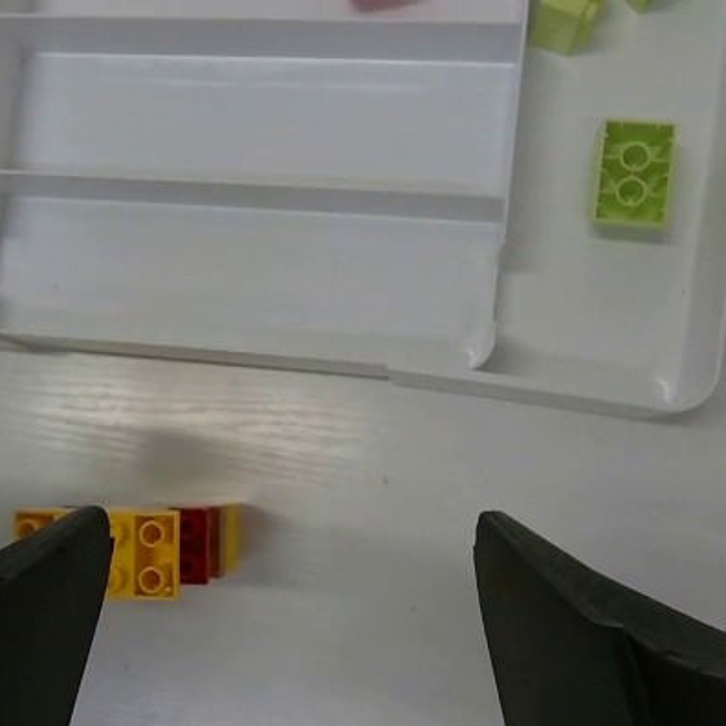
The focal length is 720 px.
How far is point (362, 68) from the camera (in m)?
0.359
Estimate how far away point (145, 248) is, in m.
0.370
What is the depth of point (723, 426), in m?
0.326
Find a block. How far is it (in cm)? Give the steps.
Pixel: (637, 164)
Edge pixels: (630, 226), (640, 122)
Apparent span = √((640 − 630)² + (226 − 122)²) = 104 px
True span ≈ 4.7 cm
Distance from the camera = focal length × true span / apparent span = 720 × 4.7 / 104 = 32.5 cm
